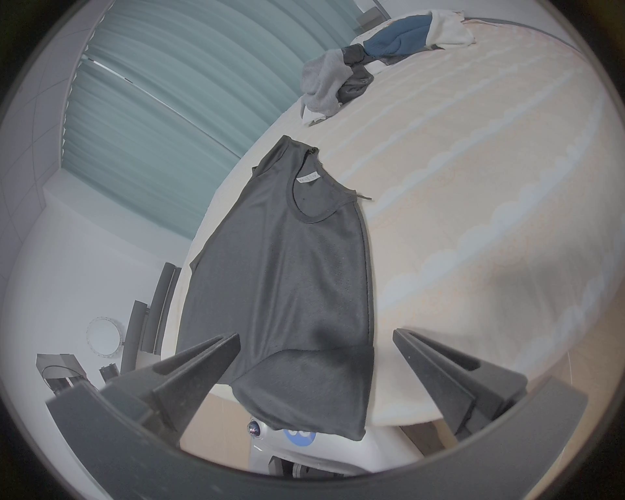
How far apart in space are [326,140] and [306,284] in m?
0.27

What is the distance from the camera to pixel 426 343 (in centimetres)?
6.6

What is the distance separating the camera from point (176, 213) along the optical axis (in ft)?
6.03

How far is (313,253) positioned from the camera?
16.8 centimetres

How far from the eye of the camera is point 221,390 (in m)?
0.18

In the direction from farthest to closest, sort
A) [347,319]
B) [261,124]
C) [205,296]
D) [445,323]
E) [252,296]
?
[261,124] > [205,296] > [252,296] > [347,319] > [445,323]

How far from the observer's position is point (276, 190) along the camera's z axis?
301 mm

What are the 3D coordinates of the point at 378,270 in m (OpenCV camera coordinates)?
(0.050, 0.015, 0.120)

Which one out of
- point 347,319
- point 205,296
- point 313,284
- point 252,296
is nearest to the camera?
point 347,319

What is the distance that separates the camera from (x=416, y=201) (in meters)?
0.12

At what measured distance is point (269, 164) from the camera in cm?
39.8

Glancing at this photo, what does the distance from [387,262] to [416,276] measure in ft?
0.08

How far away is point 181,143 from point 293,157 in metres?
1.74

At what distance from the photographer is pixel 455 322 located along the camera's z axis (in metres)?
0.07

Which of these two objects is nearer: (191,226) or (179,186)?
(179,186)

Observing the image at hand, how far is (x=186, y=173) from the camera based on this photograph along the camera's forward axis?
1.46 meters

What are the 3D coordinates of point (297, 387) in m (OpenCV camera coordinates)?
(-0.011, 0.108, 0.110)

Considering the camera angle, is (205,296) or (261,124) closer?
(205,296)

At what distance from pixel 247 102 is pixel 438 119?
158.1cm

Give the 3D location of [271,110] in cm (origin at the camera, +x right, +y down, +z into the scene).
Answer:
(-34.2, -118.5, 115.1)

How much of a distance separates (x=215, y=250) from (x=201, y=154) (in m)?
1.54

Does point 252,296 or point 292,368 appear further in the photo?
point 252,296

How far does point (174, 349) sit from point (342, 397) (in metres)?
0.67
